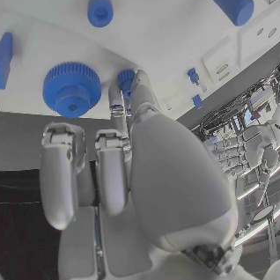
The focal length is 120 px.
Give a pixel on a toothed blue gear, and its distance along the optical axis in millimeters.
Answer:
(72, 87), 95 millimeters

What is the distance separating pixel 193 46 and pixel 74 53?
12.5 cm

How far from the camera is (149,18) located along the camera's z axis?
0.217ft

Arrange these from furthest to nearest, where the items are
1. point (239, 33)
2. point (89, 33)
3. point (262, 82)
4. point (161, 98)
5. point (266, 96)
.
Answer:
point (266, 96), point (262, 82), point (161, 98), point (239, 33), point (89, 33)

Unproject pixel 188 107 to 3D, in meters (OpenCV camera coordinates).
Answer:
(0.128, -0.068, 0.295)

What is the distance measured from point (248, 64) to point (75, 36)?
33.2cm

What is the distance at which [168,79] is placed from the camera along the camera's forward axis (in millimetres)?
155

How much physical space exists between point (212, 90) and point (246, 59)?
0.354 ft

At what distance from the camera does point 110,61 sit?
10.0cm

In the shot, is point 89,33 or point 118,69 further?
point 118,69

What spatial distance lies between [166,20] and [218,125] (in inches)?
27.58

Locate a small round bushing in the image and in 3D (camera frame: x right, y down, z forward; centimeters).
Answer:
(100, 9), at (-2.1, -4.7, 4.1)

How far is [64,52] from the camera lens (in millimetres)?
76

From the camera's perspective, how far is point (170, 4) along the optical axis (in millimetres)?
57

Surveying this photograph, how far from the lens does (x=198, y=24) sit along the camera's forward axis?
3.08 inches

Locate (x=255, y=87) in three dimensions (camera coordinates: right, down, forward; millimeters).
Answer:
(583, -197, 390)

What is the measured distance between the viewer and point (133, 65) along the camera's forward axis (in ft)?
0.367

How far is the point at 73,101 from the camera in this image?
10.0cm

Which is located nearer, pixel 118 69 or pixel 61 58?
pixel 61 58
